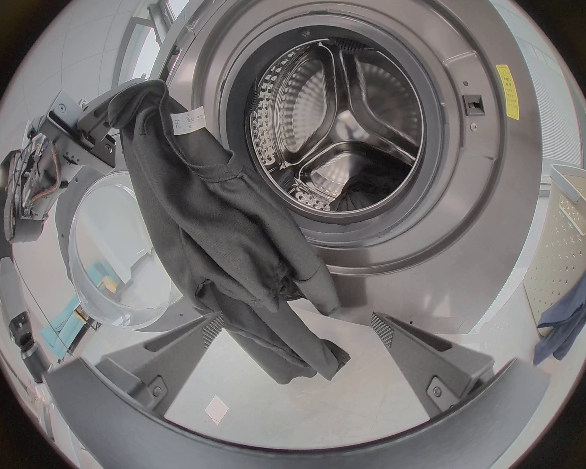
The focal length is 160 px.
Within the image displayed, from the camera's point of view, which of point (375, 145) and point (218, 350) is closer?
point (375, 145)

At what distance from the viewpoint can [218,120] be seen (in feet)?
0.703

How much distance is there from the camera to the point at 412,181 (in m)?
0.185

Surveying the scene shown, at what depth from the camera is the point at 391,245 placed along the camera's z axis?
0.208m

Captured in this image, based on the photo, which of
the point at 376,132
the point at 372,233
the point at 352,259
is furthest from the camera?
the point at 376,132

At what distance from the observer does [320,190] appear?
21.17 inches

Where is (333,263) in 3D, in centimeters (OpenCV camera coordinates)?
(7.6, 5.6, 29.7)

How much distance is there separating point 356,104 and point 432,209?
33.8cm

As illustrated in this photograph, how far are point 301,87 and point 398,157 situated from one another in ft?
1.135

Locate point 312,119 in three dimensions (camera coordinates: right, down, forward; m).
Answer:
(0.058, -0.337, 0.406)

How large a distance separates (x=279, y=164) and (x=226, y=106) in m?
0.357

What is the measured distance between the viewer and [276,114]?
0.436 meters

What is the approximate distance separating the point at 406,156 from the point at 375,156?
8.5 centimetres

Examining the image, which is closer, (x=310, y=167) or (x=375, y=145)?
(x=375, y=145)

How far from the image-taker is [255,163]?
313 millimetres

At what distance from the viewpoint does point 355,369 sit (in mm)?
300

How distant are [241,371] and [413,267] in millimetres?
551

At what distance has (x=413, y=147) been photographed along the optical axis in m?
0.322

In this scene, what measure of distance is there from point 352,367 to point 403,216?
0.381m

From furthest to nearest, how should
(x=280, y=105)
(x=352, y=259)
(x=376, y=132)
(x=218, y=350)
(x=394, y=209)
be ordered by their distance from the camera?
(x=218, y=350), (x=280, y=105), (x=376, y=132), (x=352, y=259), (x=394, y=209)

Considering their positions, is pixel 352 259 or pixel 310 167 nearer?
pixel 352 259

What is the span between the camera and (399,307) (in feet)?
0.883

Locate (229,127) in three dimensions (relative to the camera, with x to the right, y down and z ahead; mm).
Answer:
(-108, -179, 225)
